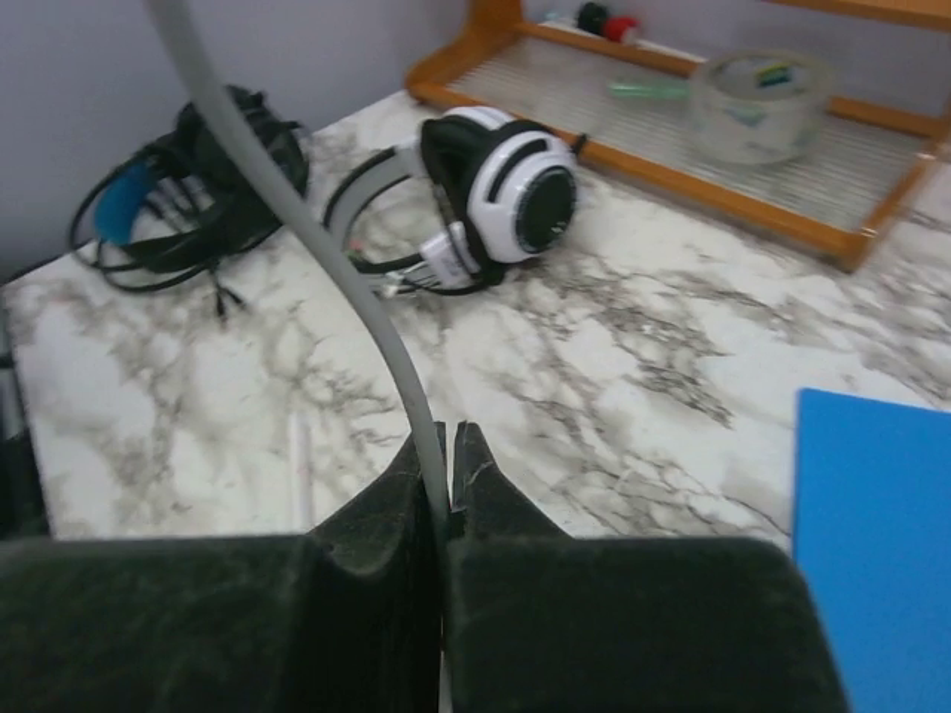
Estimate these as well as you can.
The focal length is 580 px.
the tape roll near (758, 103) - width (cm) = 10.2
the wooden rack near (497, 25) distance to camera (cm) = 68.7
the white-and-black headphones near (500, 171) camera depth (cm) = 39.9
